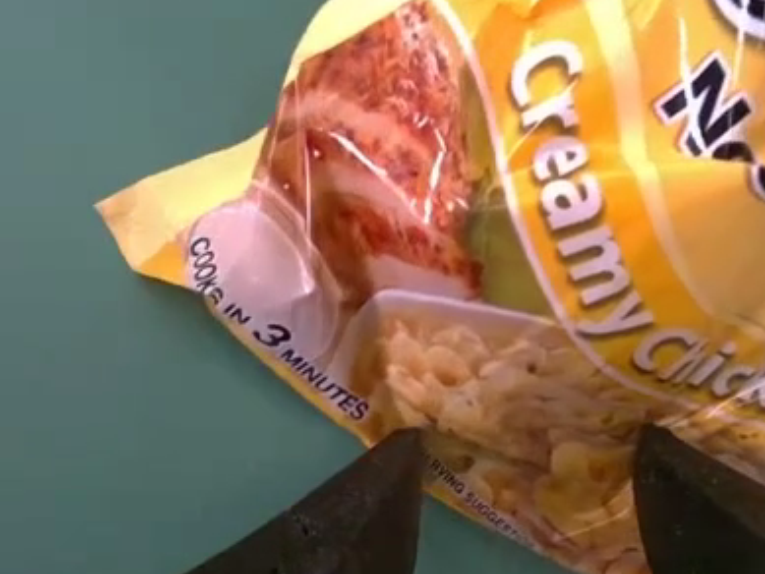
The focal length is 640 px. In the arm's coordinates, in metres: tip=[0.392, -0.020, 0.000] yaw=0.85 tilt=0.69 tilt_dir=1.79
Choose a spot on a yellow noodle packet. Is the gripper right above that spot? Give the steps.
Yellow noodle packet: at (697, 209)
Where the gripper would land: (528, 457)
Error right in the picture ≈ 0.002 m
Error up in the picture ≈ 0.031 m
Picture right, in the arm's axes = (cos(yaw), sin(yaw)) = (cos(0.85), sin(0.85)) = (0.660, 0.751)
Picture up, in the arm's axes = (-sin(yaw), cos(yaw)) = (-0.751, 0.660)
Move = error right · picture right + error up · picture up = 0.002 · (0.660, 0.751) + 0.031 · (-0.751, 0.660) = (-0.022, 0.022) m
New position = tip + move = (0.392, -0.020) + (-0.022, 0.022) = (0.370, 0.002) m
Length of the move = √((-0.022)² + 0.022²) = 0.031 m
Lined up (within 0.02 m)? 0.031 ≥ 0.02, so no
